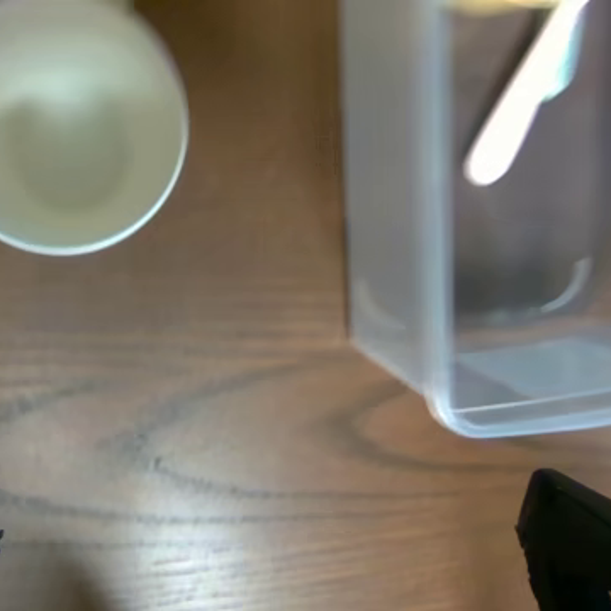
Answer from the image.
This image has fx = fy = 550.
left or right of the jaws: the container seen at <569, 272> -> Right
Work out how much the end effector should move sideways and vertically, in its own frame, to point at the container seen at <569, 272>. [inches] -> 7.5 inches right / 2.0 inches down
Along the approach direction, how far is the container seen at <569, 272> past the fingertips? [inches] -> About 9.0 inches
